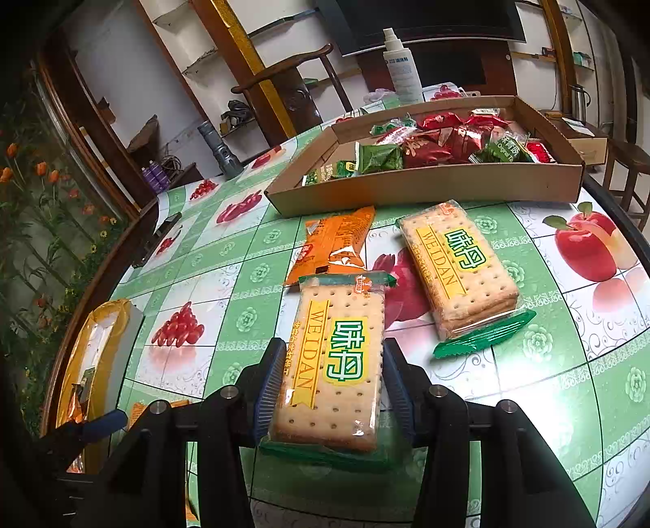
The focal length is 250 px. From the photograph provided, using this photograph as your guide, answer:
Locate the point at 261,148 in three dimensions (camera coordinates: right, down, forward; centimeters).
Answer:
(-43.1, -81.6, 135.5)

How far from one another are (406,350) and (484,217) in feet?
0.397

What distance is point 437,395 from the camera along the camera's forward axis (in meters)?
0.072

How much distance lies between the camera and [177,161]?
1.373 meters

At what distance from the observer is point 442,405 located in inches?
2.64

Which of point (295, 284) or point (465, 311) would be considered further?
point (295, 284)

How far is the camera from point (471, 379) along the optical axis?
0.103m

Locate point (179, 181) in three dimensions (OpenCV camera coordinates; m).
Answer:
(-0.978, -0.630, 1.303)

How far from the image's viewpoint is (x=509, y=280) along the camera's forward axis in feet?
0.347

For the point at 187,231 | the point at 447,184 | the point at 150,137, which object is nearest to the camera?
the point at 447,184

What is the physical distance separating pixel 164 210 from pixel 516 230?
72.9 centimetres

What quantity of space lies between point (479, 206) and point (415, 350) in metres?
0.131

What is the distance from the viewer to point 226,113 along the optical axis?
1145 millimetres

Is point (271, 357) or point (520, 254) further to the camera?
point (520, 254)

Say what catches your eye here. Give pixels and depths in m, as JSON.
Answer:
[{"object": "cracker pack", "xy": [333, 362], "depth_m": 0.107}, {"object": "cardboard box", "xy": [427, 189], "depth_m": 0.177}, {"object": "table", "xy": [252, 280], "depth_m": 0.218}]

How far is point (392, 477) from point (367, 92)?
5.357 feet

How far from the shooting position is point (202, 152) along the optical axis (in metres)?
1.403

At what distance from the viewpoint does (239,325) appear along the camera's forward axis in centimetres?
18.8
